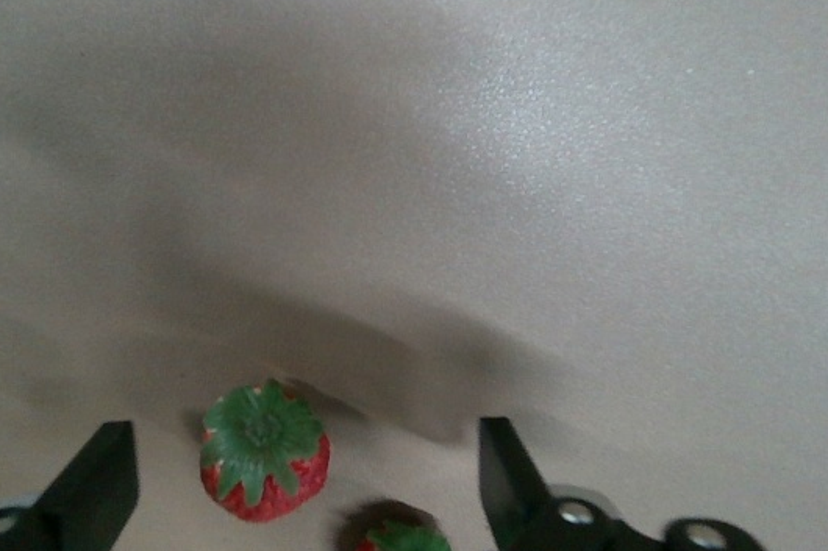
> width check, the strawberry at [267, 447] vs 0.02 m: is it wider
yes
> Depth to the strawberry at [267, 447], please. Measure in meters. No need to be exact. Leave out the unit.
0.14
